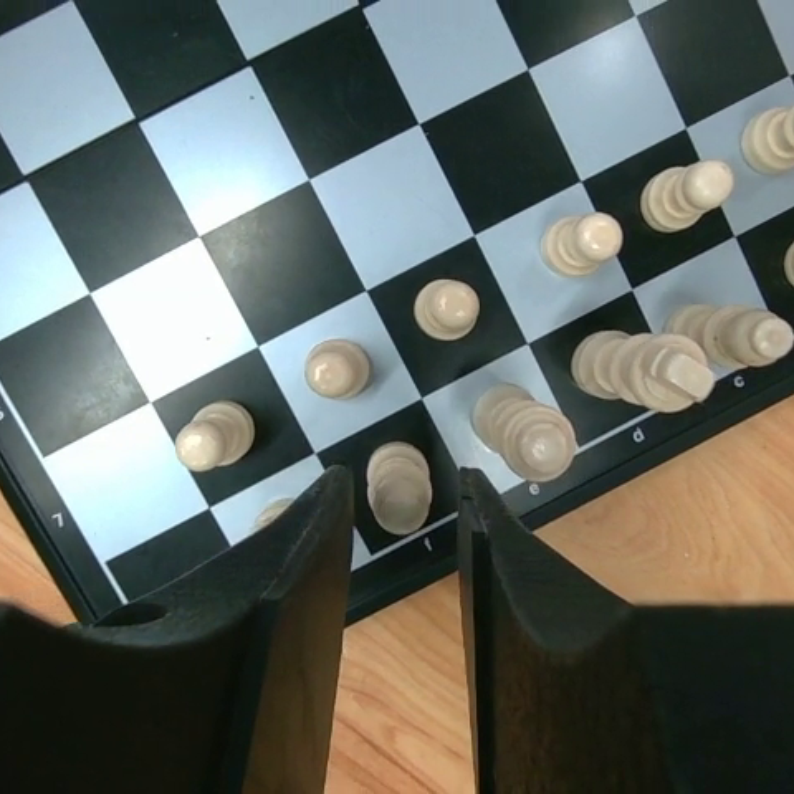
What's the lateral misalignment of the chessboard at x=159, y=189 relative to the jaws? Left by 2.5 in.
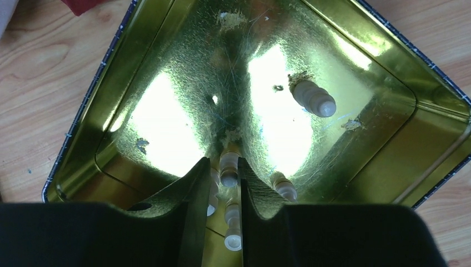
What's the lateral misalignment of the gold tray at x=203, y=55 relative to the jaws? Left by 0.5 in.
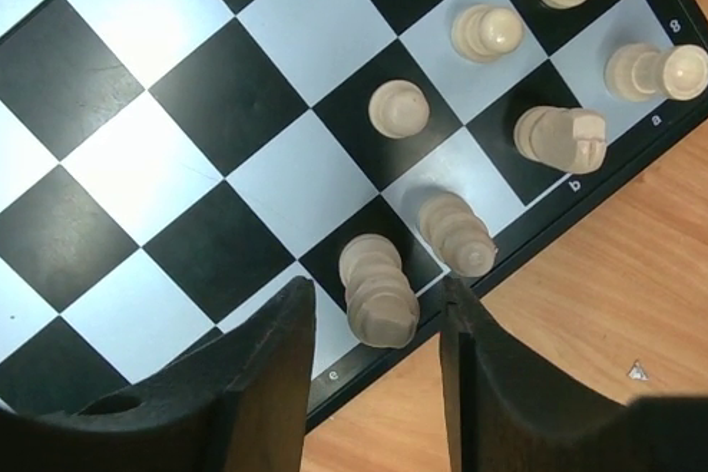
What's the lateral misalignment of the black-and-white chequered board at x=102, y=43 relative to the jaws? Left by 2.9 in.
